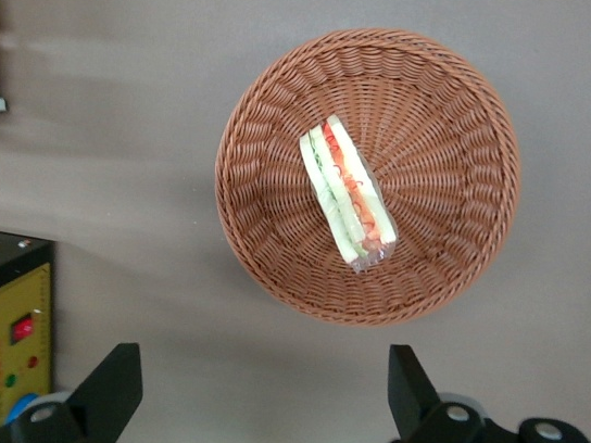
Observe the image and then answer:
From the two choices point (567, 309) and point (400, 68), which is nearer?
point (400, 68)

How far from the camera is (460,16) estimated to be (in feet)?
1.366

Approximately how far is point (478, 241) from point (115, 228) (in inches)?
16.08

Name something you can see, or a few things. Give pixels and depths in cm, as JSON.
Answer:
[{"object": "sandwich", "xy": [347, 195], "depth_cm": 37.1}, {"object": "basket", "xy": [450, 156], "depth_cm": 43.4}]

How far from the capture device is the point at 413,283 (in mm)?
455

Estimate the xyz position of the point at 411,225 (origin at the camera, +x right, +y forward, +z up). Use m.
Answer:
(0.126, 0.456, -0.004)

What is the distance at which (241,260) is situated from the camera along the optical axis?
0.443 m

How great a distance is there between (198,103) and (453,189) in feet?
0.952

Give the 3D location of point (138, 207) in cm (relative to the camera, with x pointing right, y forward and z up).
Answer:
(-18.5, 49.7, 1.6)

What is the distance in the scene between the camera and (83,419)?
0.113 m

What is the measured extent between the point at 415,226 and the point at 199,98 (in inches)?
10.77

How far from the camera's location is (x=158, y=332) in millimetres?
535

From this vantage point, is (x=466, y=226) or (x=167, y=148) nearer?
(x=466, y=226)

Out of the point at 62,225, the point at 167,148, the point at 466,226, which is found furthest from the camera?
the point at 62,225

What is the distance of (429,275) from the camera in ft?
1.478

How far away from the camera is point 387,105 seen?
42.8 centimetres

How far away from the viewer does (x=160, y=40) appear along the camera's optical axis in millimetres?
447

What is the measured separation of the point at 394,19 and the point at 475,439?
41.9cm
